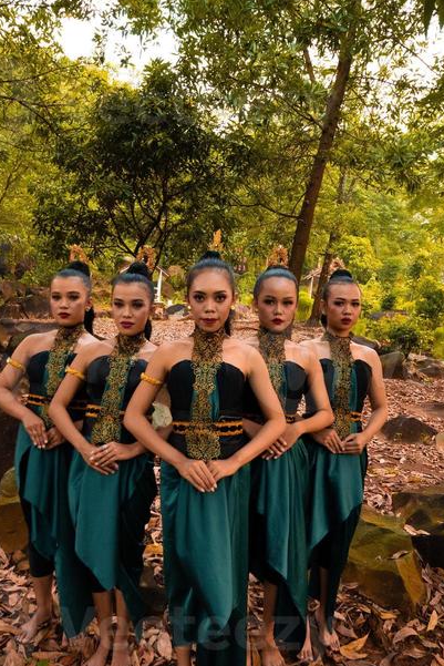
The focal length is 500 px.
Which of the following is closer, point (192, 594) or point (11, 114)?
point (192, 594)

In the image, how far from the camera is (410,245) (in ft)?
72.1

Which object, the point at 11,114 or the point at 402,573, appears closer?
the point at 402,573

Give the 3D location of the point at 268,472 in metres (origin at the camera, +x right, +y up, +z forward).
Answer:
(0.26, -0.78, 2.75)

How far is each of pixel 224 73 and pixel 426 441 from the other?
6061 mm

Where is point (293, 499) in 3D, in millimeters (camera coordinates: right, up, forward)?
(414, -970, 2858)

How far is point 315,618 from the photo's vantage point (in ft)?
10.8

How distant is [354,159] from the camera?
29.5 feet

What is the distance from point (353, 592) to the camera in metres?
3.61

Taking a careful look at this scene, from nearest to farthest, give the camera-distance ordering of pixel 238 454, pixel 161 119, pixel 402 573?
pixel 238 454 → pixel 402 573 → pixel 161 119

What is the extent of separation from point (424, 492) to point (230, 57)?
20.2 feet

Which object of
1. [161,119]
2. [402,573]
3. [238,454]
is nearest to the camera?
[238,454]

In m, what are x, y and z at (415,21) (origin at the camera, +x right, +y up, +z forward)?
(2.72, 4.35, 7.78)

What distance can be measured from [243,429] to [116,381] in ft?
2.44

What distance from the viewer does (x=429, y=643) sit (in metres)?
3.16

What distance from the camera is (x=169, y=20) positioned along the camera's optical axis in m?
8.19

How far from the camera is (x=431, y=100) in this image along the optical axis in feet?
12.5

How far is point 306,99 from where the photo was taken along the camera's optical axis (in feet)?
23.7

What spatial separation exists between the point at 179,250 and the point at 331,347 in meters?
5.80

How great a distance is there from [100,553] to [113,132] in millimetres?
6391

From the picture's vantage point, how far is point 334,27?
6470 mm

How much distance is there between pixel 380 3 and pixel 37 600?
25.8 feet

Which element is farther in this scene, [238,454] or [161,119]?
[161,119]
